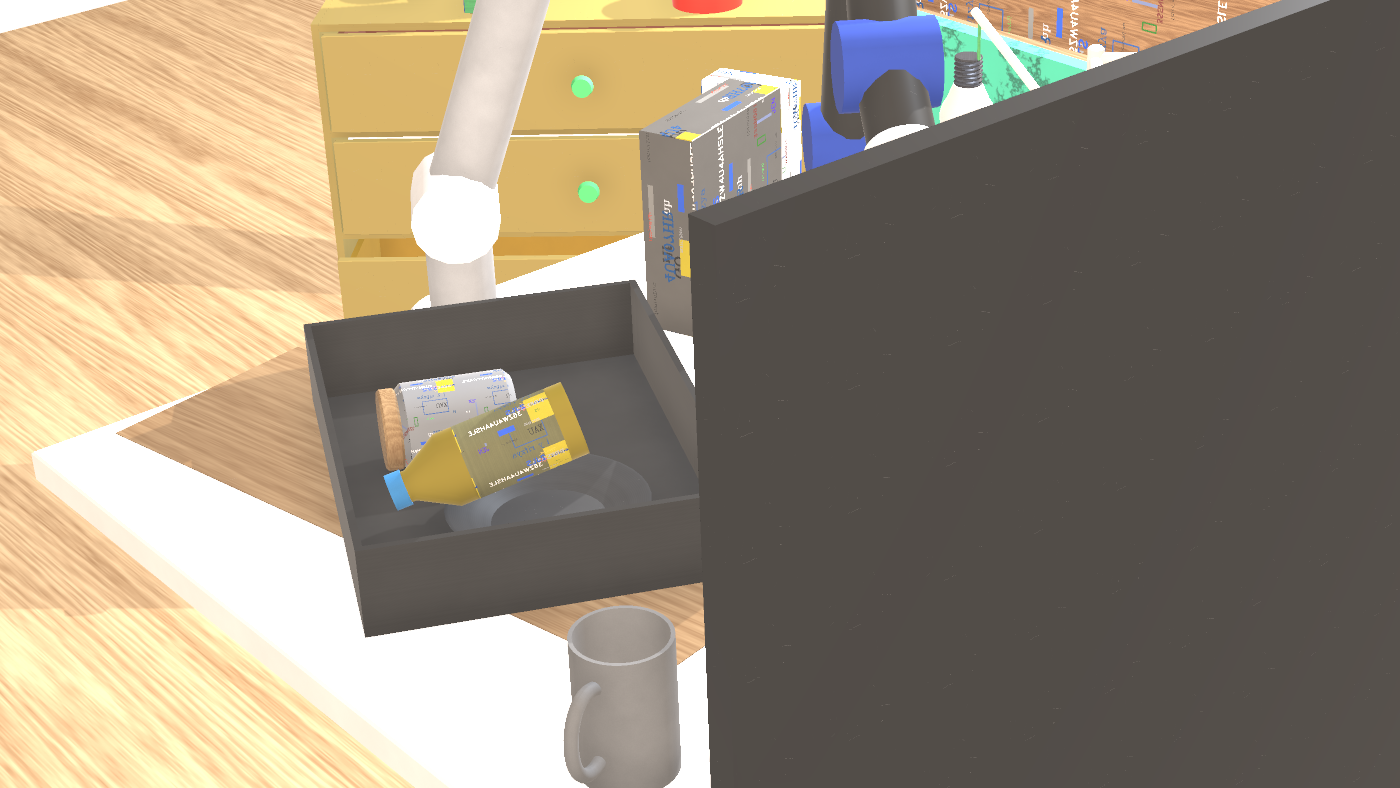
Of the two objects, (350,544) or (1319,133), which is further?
(350,544)

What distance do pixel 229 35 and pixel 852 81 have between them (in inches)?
141.36

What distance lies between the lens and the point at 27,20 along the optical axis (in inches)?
202.22

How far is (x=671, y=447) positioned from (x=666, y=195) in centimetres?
26.7

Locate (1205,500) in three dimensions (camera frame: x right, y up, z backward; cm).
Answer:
(31.9, -6.7, -143.1)

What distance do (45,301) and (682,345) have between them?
6.626 feet

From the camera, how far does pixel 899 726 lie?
1300 mm

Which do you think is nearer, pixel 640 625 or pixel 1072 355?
pixel 1072 355

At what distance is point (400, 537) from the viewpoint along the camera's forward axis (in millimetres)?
1806

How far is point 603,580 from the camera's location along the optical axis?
67.50 inches

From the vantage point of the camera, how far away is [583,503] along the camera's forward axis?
6.025 feet

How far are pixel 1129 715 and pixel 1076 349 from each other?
0.295 meters

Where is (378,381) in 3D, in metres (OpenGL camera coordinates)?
(-0.288, 0.011, -2.032)

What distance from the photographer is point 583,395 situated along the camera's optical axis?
2.014m

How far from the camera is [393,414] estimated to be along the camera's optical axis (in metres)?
1.859

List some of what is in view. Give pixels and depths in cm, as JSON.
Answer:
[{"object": "box", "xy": [700, 174], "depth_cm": 204.9}]

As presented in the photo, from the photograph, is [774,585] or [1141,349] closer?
[774,585]

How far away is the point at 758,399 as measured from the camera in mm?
1129
